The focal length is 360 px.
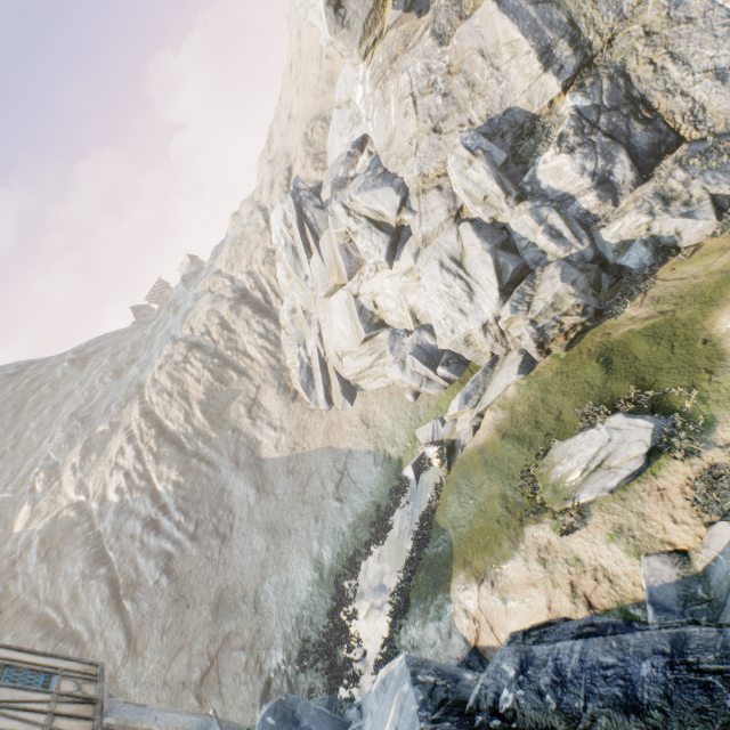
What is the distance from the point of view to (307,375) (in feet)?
96.4

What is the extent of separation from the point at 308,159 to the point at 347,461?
3364 cm

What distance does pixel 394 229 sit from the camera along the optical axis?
2116cm

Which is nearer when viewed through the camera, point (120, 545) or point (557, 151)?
point (557, 151)

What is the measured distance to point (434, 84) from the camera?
59.3ft

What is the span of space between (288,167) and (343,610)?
47187 millimetres

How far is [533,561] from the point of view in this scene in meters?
10.7

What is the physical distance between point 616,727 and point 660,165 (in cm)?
1627

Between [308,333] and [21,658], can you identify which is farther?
[308,333]

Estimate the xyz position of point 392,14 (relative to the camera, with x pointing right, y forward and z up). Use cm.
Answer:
(139, 1812, 1742)

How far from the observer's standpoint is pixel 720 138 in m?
12.9

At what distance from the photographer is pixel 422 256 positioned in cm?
2014

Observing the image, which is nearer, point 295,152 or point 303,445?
point 303,445

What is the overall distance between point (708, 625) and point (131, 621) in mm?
33874

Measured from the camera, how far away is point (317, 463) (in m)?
25.4

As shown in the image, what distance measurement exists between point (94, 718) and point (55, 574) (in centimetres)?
3483

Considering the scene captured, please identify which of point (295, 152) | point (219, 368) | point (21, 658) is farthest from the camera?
point (295, 152)

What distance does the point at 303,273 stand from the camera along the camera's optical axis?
28625 mm

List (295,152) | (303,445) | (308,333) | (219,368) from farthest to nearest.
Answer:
(295,152)
(219,368)
(308,333)
(303,445)

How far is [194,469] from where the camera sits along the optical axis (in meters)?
32.1

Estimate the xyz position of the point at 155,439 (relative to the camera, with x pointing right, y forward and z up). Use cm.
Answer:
(-2120, 3697, -757)

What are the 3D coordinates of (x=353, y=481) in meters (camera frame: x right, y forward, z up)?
(-0.73, 22.23, -7.12)

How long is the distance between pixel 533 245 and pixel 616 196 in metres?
3.30
